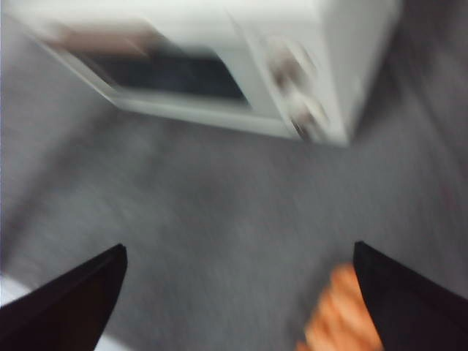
To tow the oven at (219, 66) farther from the bread at (339, 316), which way should the robot drag it, left or right?

Left.

From the camera's view, would pushing the oven at (219, 66) on its left side make it slide toward the bread at (339, 316)?

Yes.

